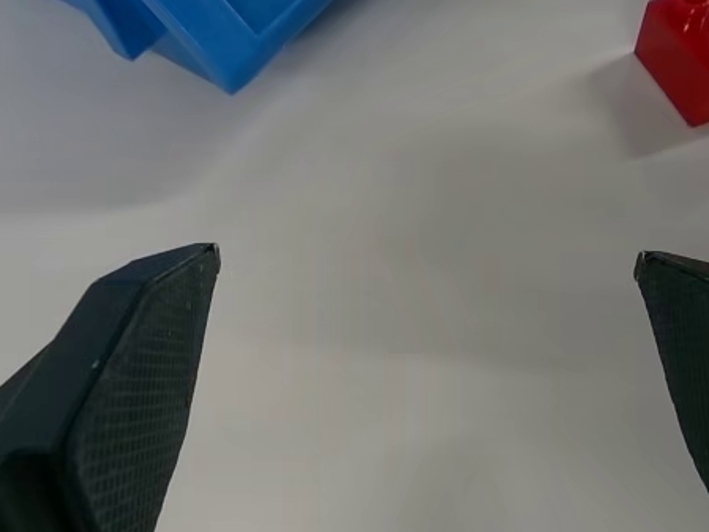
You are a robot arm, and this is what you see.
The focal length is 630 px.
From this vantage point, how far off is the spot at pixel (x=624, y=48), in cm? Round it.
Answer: about 18 centimetres
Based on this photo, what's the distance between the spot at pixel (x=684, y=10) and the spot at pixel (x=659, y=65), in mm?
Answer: about 16 millimetres
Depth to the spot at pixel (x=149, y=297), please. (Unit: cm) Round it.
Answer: about 7 centimetres
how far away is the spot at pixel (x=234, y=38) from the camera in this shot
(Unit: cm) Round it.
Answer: about 17 centimetres
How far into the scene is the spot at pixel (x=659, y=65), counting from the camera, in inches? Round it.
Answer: about 7 inches
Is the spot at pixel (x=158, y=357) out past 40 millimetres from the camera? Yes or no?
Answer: yes
